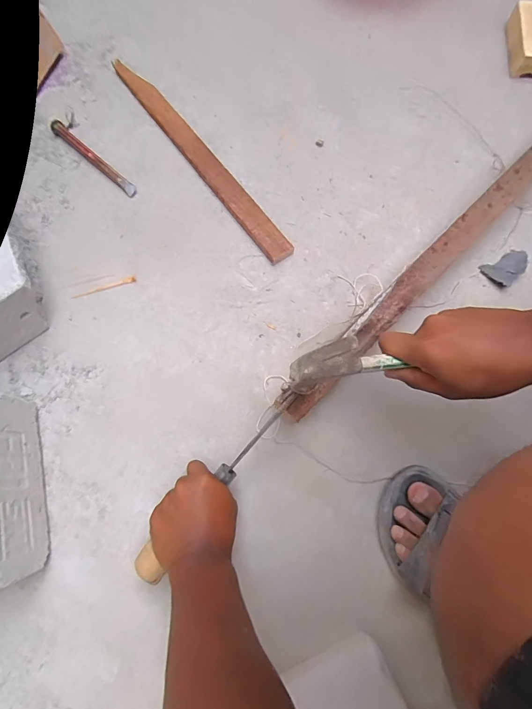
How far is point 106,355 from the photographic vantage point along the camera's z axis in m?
0.494

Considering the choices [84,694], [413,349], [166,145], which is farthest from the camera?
[166,145]

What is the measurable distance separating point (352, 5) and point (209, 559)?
0.962 metres

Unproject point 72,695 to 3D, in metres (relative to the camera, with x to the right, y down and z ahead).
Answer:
(-0.202, 0.357, 0.385)

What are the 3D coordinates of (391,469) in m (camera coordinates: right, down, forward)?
(0.155, 0.142, 0.455)

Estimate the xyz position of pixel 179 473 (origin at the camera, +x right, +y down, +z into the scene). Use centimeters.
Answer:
(-10.6, 14.6, 45.1)

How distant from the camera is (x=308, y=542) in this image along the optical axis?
1.405 ft

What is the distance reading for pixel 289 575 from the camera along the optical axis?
1.335ft

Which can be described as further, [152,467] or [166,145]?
[166,145]

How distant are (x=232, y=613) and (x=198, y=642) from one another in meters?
0.038

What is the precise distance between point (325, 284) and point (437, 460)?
0.273 m

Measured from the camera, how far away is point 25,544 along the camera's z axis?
1.265 feet

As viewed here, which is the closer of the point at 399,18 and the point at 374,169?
the point at 374,169

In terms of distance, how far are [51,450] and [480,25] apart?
98.9 cm

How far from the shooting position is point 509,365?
275 mm

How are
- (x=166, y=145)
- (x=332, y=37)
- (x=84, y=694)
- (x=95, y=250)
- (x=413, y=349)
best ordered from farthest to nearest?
1. (x=332, y=37)
2. (x=166, y=145)
3. (x=95, y=250)
4. (x=84, y=694)
5. (x=413, y=349)

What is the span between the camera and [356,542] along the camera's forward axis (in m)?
0.432

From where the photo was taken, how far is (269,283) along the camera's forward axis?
52.9cm

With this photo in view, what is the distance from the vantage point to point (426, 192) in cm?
57.0

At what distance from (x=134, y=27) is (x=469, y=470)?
0.880 m

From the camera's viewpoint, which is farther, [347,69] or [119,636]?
[347,69]

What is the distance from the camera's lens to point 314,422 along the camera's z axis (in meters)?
0.468

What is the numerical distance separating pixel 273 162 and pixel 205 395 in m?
0.384
